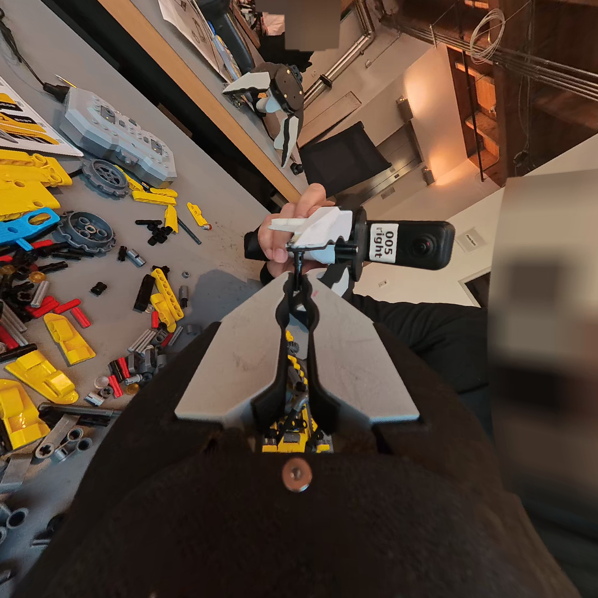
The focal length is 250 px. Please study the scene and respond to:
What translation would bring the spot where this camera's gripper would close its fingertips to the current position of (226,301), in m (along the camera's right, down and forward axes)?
(-0.092, 0.018, 0.167)

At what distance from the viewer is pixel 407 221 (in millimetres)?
248

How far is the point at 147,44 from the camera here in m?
0.35

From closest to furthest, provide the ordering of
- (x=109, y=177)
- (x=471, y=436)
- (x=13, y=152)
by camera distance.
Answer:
(x=471, y=436), (x=13, y=152), (x=109, y=177)

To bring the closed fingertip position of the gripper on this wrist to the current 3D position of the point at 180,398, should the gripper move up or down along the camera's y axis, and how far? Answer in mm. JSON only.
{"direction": "down", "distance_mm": 42}

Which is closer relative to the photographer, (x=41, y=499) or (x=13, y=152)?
(x=41, y=499)

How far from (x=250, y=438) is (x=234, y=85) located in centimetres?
55.8

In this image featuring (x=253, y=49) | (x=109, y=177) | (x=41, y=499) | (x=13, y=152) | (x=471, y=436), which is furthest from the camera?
(x=253, y=49)

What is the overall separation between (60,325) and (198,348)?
5.81 inches

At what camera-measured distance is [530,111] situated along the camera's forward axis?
3.60m

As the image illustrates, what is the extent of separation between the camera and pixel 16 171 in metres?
0.18

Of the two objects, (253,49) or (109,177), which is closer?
(109,177)

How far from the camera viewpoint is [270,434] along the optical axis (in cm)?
19.1

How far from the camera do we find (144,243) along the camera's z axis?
0.26 meters

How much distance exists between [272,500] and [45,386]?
0.589ft

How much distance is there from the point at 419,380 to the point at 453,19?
21.712ft

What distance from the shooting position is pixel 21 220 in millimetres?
170

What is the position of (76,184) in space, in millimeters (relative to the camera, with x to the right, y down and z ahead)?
(-204, -105, 230)

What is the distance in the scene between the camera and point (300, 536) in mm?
42

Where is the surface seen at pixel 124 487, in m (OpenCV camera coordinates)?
(-0.035, 0.038, 0.051)

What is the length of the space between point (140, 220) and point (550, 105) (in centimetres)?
527.3

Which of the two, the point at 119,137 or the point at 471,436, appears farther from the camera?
the point at 119,137

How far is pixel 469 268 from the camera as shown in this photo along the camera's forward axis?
102.06 inches

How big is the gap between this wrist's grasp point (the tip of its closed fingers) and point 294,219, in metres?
0.05

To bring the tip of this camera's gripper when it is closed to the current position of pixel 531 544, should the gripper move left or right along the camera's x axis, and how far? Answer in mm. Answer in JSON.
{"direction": "right", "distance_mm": 41}

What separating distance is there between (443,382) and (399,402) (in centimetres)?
1.6

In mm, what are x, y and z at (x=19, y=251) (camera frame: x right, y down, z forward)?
(-188, -32, 169)
